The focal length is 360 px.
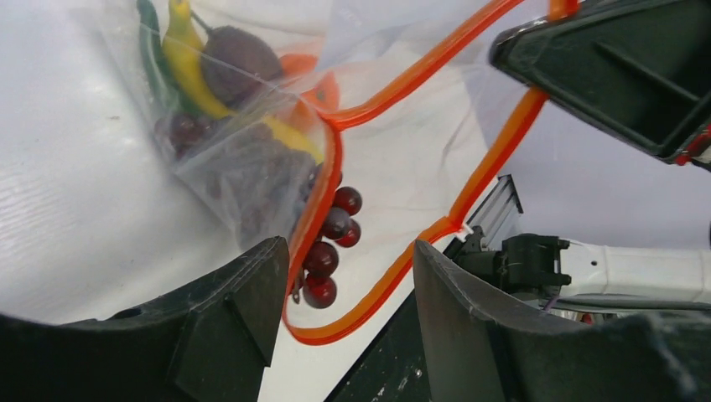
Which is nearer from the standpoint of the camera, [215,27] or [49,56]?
[49,56]

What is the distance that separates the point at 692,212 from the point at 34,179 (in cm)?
90.3

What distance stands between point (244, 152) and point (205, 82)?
0.07 metres

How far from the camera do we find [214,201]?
29.4cm

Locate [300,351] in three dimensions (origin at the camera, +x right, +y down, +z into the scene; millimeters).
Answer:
(-56, 137, 341)

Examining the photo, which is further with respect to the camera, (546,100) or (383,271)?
(383,271)

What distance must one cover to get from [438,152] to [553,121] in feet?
0.90

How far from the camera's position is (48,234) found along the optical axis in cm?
22.2

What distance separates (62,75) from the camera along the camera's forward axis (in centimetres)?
23.9

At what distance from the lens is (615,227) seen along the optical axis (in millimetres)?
730

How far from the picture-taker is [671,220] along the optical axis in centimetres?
67.0

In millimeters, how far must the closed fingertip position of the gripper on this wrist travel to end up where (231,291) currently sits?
67

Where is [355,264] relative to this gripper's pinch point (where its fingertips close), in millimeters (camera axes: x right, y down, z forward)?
(-1, 50, 260)

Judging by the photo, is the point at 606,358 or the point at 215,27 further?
the point at 215,27

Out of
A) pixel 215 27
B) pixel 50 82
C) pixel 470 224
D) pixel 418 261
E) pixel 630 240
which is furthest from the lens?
pixel 630 240

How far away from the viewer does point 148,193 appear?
26.6 centimetres

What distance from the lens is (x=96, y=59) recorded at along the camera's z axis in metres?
0.26

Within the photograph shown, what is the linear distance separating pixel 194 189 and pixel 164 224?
0.114 ft

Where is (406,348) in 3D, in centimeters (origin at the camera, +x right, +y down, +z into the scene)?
(5.7, 17.8, 45.0)

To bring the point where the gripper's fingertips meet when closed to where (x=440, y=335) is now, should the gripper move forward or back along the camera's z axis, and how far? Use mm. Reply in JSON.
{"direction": "back", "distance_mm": 57}

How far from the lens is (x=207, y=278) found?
0.323 feet

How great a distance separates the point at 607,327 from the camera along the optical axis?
0.04 meters

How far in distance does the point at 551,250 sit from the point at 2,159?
52.5 centimetres

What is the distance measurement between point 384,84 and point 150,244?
14.02 inches

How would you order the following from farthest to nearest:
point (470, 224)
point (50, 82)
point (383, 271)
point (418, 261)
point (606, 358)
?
point (470, 224) > point (383, 271) > point (50, 82) > point (418, 261) > point (606, 358)

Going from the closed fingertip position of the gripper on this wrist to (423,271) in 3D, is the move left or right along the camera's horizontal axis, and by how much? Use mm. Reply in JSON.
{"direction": "right", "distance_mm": 25}

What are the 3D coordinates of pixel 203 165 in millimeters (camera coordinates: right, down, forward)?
(-122, -31, 280)
